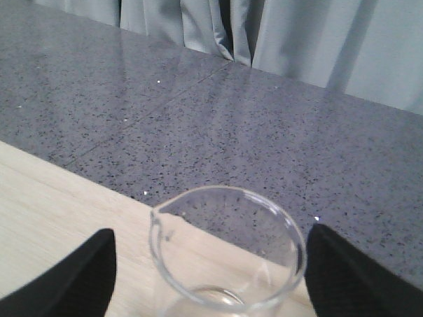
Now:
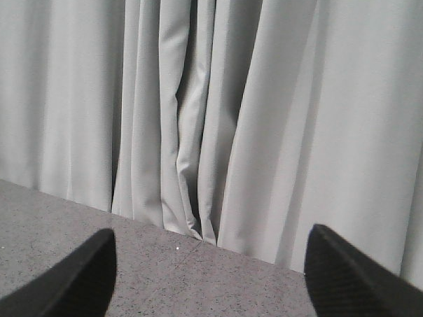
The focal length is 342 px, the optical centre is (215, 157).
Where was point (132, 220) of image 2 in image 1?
[144, 36]
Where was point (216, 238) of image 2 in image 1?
[251, 58]
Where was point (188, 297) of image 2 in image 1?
[214, 109]
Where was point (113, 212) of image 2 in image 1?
[122, 27]
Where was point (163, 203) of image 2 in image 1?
[184, 12]
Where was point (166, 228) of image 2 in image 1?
[187, 46]
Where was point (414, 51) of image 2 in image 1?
out of view
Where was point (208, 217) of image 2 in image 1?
[242, 26]
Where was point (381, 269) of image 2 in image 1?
on the gripper
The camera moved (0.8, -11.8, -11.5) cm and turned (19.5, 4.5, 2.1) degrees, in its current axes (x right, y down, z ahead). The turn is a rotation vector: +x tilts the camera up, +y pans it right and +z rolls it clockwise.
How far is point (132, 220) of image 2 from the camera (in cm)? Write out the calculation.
Same point in image 1: (144, 36)
Lens distortion: small
With the camera's turn undone = (144, 36) rotated by (-19.5, -4.5, -2.1) degrees = (118, 159)
Disparity in y = 159 - 220 = -61 px
Pixels from centre = 159 - 157 = 2 px
Depth = (focal length * move down - pixels from centre * move ahead) / disparity = (342 * (-11.8) - 2 * (-11.5)) / (-61) = (-4035.6 - (-23)) / (-61) = -4012.6 / (-61) = 65.8 cm
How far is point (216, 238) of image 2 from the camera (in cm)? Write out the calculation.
Same point in image 1: (251, 58)
Lens distortion: small
With the camera's turn undone = (251, 58) rotated by (-19.5, -4.5, -2.1) degrees = (222, 177)
Disparity in y = 177 - 238 = -61 px
Pixels from centre = 177 - 157 = 20 px
Depth = (focal length * move down - pixels from centre * move ahead) / disparity = (342 * (-11.8) - 20 * (-11.5)) / (-61) = (-4035.6 - (-230)) / (-61) = -3805.6 / (-61) = 62.4 cm
